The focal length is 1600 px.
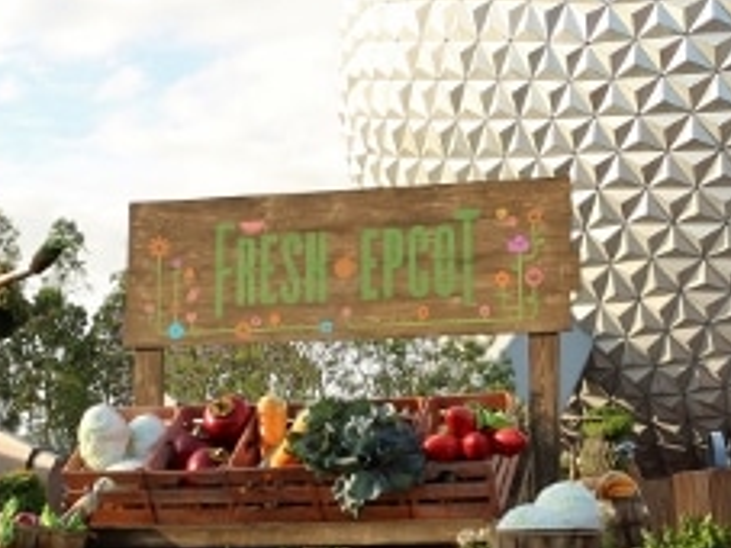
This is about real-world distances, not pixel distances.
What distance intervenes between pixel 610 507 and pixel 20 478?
31.1 ft

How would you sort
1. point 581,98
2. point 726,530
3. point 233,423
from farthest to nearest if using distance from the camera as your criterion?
point 581,98, point 233,423, point 726,530

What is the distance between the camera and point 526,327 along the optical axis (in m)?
11.9

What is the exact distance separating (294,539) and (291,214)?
306 cm

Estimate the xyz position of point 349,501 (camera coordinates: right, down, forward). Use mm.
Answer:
(-102, 1468, 10404)

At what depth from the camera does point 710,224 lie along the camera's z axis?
25.5 m

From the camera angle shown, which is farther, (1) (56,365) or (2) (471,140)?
(1) (56,365)

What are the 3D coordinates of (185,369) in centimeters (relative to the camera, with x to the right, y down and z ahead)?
(-454, 239, 4058)

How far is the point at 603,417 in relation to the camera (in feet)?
44.1

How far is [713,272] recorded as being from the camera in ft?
84.6

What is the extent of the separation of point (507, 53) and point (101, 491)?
16.7m

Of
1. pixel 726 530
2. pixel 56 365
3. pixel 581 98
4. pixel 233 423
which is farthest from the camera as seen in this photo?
pixel 56 365

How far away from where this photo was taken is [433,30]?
89.2 feet

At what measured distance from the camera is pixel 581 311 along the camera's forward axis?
26.7m

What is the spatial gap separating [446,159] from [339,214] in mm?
15169

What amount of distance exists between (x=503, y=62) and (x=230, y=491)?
1652cm

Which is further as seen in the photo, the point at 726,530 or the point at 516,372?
the point at 516,372

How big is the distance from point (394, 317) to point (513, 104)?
14.5m

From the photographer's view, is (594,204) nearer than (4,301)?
No

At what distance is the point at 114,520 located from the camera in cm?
1105

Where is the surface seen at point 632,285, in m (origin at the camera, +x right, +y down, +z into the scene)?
(4.40, 0.18, 26.24)

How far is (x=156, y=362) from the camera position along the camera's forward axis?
520 inches

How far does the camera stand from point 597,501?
10086 millimetres
